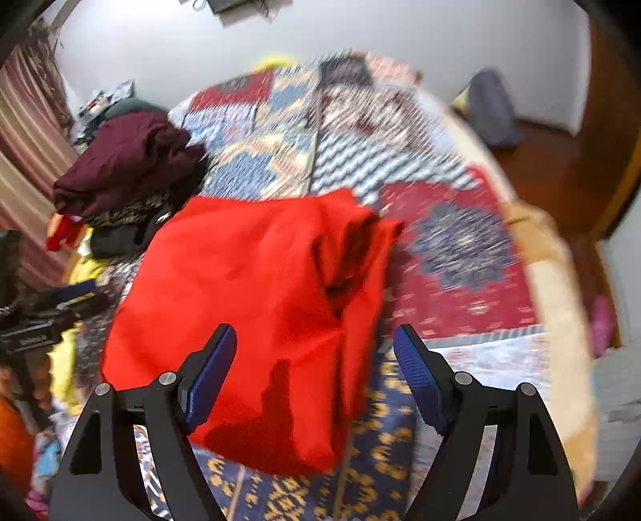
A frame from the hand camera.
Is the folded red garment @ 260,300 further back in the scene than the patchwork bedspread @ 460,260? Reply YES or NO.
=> NO.
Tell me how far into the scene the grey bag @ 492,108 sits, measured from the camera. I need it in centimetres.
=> 78.3 cm.
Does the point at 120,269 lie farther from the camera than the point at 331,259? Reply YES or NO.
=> YES.
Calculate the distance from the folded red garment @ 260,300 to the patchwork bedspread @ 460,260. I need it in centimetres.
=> 18.6 cm.
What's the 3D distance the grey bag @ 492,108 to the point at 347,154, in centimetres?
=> 115.0 cm.
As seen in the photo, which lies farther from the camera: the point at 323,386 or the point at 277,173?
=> The point at 277,173.
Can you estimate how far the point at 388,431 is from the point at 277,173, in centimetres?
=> 32.4 cm.
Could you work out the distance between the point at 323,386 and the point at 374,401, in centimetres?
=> 6.6 cm.
